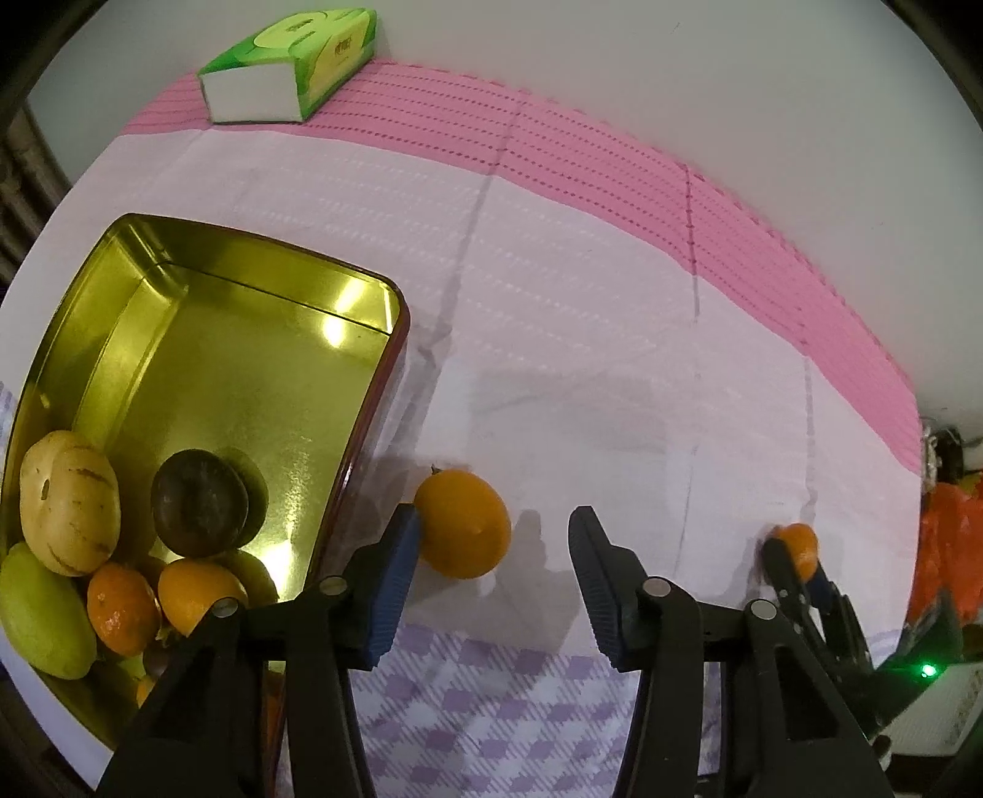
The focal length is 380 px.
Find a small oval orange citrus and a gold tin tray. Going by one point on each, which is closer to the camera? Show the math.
Small oval orange citrus: at (462, 523), depth ≈ 12.1 cm
Gold tin tray: at (257, 344), depth ≈ 14.7 cm
Compare the depths: 12.1 < 14.7
Answer: small oval orange citrus
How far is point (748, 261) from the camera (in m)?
0.256
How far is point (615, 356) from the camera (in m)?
0.190
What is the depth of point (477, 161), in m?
0.205
